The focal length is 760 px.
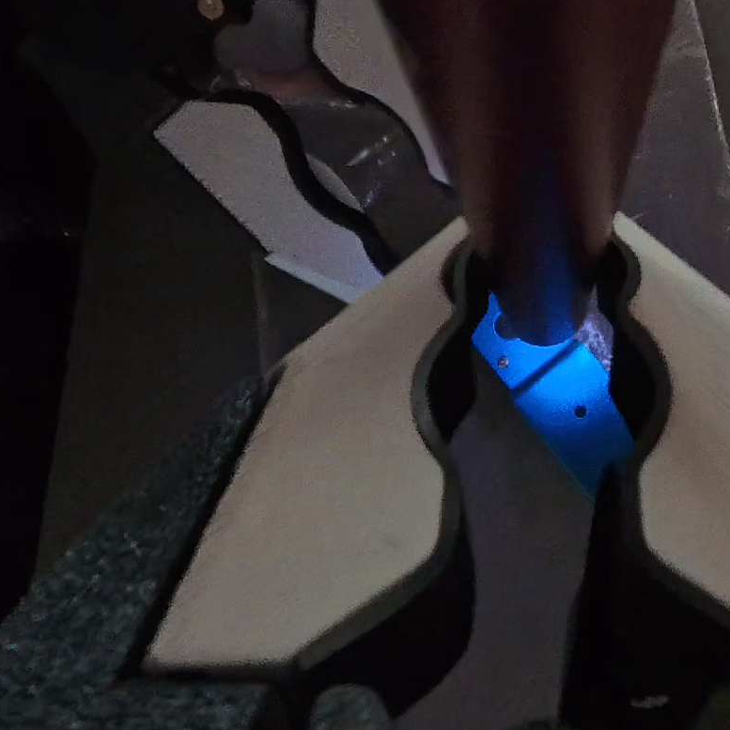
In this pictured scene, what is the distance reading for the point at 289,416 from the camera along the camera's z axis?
9.3 centimetres

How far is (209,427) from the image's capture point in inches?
3.69

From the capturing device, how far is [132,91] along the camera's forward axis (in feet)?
0.657

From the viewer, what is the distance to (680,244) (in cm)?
24.3

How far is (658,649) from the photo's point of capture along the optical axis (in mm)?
71

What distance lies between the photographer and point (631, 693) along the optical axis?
0.760 ft

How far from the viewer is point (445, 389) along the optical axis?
0.103 m

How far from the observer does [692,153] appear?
0.803ft
